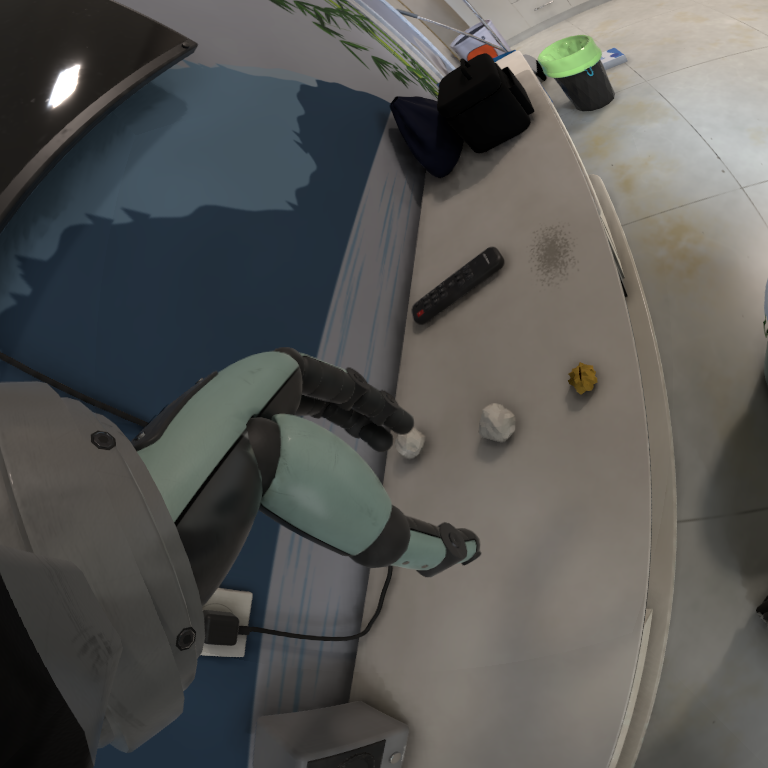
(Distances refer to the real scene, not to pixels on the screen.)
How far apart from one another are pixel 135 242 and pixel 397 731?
25.18 inches

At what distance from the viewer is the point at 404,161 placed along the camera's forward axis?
77.8cm

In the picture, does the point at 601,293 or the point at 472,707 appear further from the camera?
the point at 601,293

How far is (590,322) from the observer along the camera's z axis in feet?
1.216

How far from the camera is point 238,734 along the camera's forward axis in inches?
10.93

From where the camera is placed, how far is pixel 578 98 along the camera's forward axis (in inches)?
40.60

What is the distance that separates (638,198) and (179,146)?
1152 mm

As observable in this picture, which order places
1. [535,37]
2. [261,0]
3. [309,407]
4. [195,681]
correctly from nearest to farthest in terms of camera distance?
[309,407] < [195,681] < [261,0] < [535,37]

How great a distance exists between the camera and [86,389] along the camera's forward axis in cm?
27.8

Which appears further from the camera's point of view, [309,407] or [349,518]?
[309,407]

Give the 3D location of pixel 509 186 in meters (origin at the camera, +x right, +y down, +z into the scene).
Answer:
(0.222, -0.349, 0.559)

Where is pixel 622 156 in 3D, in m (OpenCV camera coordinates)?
(0.808, -0.771, 0.894)

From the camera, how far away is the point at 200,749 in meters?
0.238

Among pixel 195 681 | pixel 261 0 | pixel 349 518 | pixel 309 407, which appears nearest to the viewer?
pixel 349 518

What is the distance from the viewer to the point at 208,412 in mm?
70

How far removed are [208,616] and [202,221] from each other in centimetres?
45.8

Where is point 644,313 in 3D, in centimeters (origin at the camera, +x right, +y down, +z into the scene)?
(56.3, -15.2, 64.7)

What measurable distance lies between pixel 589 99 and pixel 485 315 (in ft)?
4.457

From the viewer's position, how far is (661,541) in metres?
0.473

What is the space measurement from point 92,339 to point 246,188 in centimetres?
30.4

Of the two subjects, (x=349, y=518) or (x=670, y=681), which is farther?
(x=670, y=681)

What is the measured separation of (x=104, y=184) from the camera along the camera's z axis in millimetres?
303

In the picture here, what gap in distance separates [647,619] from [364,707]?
0.411 metres
